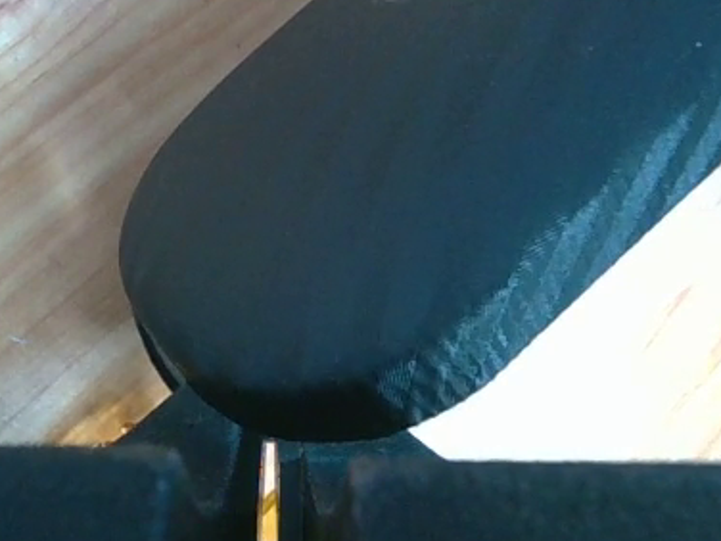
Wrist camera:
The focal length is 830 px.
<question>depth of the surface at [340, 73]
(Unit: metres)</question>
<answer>0.094 metres</answer>
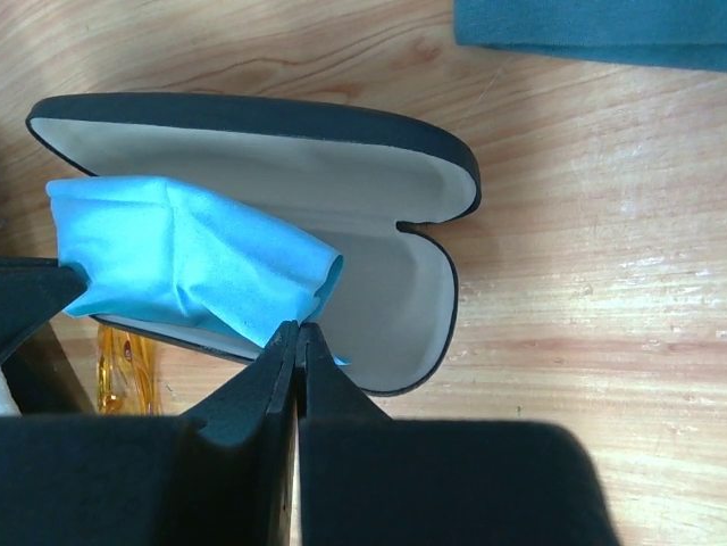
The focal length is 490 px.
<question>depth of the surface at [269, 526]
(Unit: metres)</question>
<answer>0.061 metres</answer>
